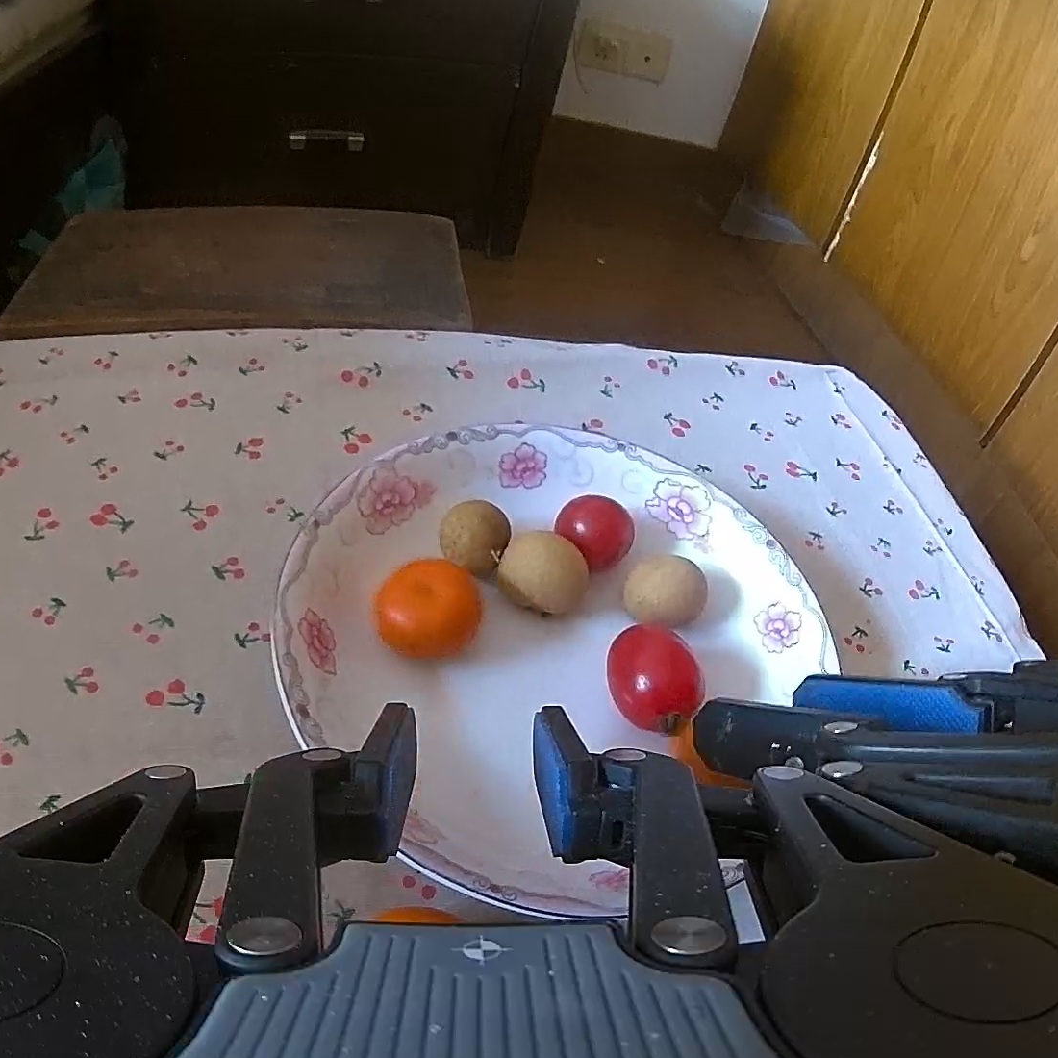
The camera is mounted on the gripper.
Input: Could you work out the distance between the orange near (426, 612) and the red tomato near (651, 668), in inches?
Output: Roughly 2.8 in in a straight line.
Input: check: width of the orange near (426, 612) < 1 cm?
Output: no
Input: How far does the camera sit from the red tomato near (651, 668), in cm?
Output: It's 21.0 cm away.
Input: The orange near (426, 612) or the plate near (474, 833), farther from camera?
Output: It's the orange.
